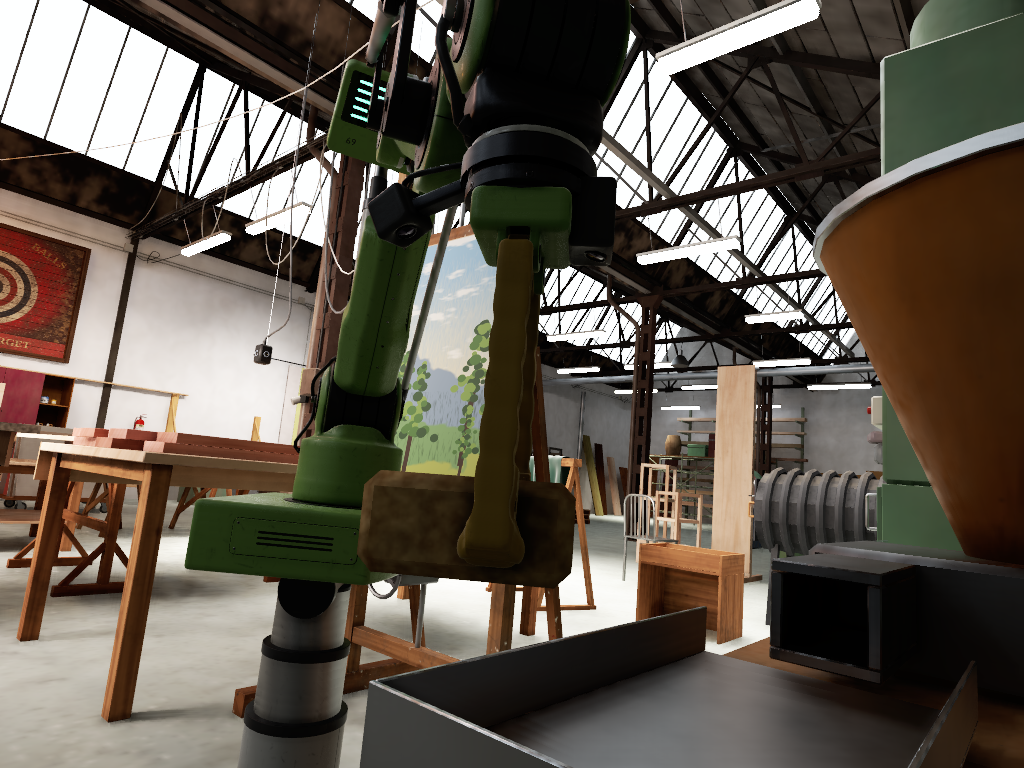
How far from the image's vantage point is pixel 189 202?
9706 mm

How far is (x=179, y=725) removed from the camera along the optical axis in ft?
6.91

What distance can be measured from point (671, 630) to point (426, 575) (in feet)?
1.38

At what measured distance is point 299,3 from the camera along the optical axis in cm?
637.1

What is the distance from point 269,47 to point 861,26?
620.5 cm

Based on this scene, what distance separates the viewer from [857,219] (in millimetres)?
833

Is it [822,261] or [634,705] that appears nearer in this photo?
[634,705]

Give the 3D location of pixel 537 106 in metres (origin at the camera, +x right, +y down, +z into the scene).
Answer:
(0.012, -0.133, 0.299)

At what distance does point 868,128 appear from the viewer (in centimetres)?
842.1

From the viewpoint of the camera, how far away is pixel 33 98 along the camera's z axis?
988.6 cm

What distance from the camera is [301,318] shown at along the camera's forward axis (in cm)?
1413.1

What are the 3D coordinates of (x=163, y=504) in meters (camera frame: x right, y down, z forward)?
(-1.244, 0.430, 2.230)

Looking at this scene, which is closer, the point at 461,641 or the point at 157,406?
the point at 461,641

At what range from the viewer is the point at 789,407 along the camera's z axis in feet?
72.15

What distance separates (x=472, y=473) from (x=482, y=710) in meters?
1.69

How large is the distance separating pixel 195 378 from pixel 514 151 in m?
13.55

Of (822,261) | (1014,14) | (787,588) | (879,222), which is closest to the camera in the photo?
(787,588)

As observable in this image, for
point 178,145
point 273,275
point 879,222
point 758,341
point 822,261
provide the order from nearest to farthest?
point 879,222, point 822,261, point 178,145, point 273,275, point 758,341

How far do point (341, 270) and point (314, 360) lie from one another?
1032 mm

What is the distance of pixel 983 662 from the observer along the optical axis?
0.68 m

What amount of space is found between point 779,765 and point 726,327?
15.41 meters

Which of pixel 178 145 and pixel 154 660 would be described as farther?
pixel 178 145

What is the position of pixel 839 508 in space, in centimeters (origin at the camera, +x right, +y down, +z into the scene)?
(236.0, 89.7, 450.3)
